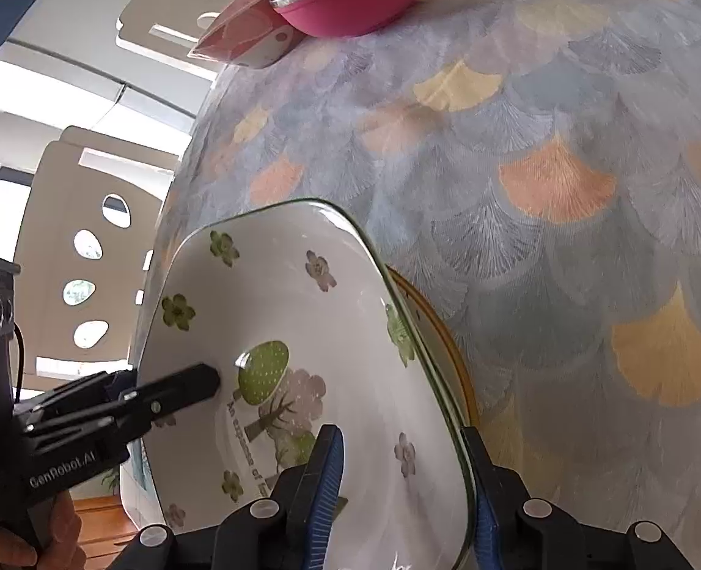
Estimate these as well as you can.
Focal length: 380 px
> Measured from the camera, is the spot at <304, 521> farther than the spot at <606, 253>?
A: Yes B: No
B: No
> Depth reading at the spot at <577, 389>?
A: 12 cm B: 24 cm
A: 12 cm
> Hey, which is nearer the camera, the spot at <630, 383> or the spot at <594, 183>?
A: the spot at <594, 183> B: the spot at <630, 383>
B: the spot at <630, 383>
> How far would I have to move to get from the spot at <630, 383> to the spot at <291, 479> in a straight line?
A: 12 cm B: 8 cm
A: 12 cm
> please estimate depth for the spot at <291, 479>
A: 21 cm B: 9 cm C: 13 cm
B: 9 cm
